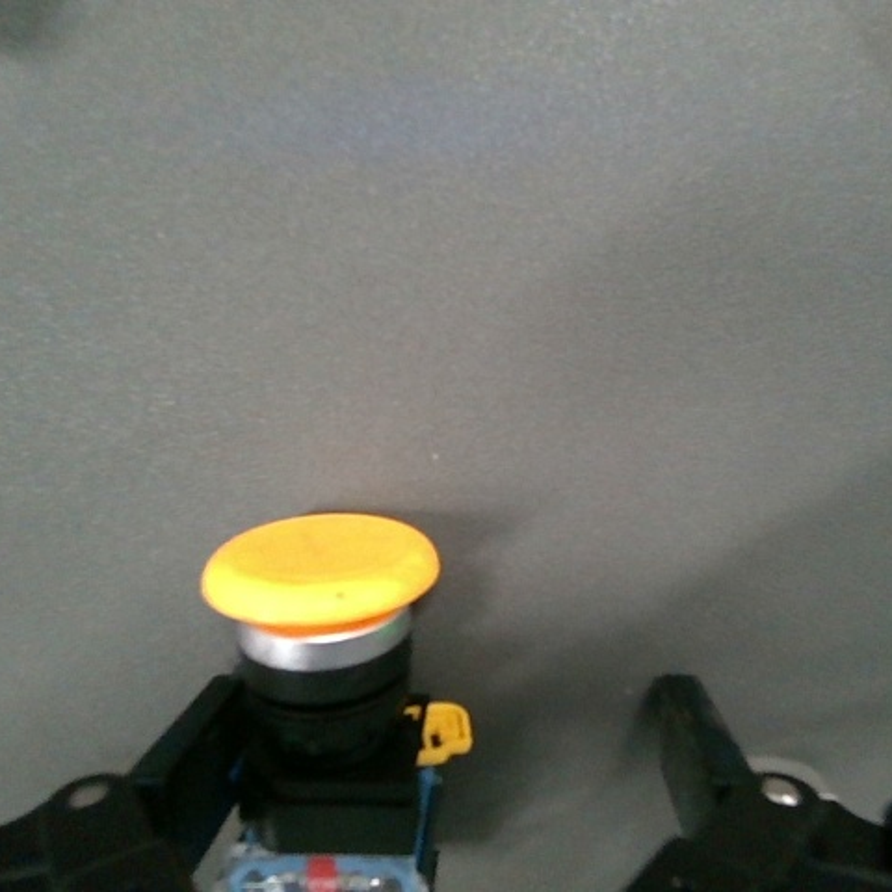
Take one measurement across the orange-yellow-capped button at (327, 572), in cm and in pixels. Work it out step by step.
True size ~ 3.9 cm
Edges: (203, 594), (435, 553)
Size in the image = sqrt((435 - 203)**2 + (594 - 553)**2) = 236 px
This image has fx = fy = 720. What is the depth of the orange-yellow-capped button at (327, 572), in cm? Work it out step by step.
Depth = focal length * true size / size in the image = 720 * 3.9 / 236 = 11.9 cm
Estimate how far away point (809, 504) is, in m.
0.141
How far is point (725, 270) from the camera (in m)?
0.133
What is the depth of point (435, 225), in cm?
13.2
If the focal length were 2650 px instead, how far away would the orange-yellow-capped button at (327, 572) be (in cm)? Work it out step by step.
Depth = focal length * true size / size in the image = 2650 * 3.9 / 236 = 43.8 cm
